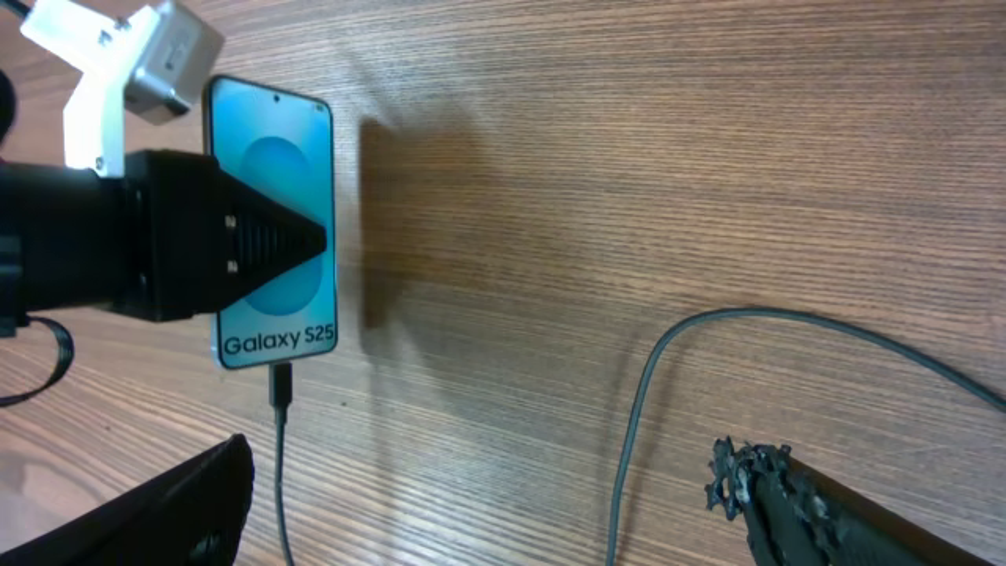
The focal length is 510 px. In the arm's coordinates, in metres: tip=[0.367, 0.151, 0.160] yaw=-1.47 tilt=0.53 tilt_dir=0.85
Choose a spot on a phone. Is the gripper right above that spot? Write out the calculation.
Phone: pixel (268, 124)
Where the gripper would land: (626, 337)
Error right in the image: about -0.170 m
Error up in the image: about 0.105 m
Image right, in the arm's axes = (cos(yaw), sin(yaw)) = (cos(-1.47), sin(-1.47)) = (0.101, -0.995)
Image up, in the arm's axes = (-sin(yaw), cos(yaw)) = (0.995, 0.101)
Move = error right * image right + error up * image up = -0.170 * (0.101, -0.995) + 0.105 * (0.995, 0.101) = (0.087, 0.180) m
Target = tip + move = (0.367, 0.151) + (0.087, 0.180) = (0.454, 0.331) m
Length of the move = sqrt(0.087^2 + 0.180^2) = 0.200 m
Lined up (within 0.02 m)? 0.200 >= 0.02, so no
